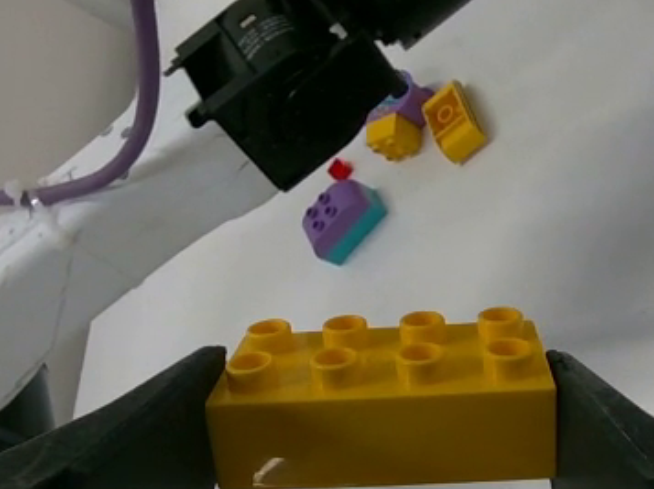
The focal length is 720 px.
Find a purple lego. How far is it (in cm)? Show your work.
Pixel: (348, 209)
Opposite edges: (315, 248), (367, 189)
Span in the image = √((367 - 315)² + (248 - 189)²) = 79 px
Physical span ≈ 6.3 cm
Depth = focal length × physical span / span in the image = 720 × 6.3 / 79 = 57.4 cm
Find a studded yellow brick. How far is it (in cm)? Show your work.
Pixel: (425, 400)
Opposite edges: (207, 407), (554, 392)
Span in the image = √((554 - 207)² + (407 - 392)²) = 347 px
Physical span ≈ 6.0 cm
Depth = focal length × physical span / span in the image = 720 × 6.0 / 347 = 12.4 cm
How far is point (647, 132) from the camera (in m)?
0.45
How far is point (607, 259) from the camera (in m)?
0.44
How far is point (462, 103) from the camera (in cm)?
53.1
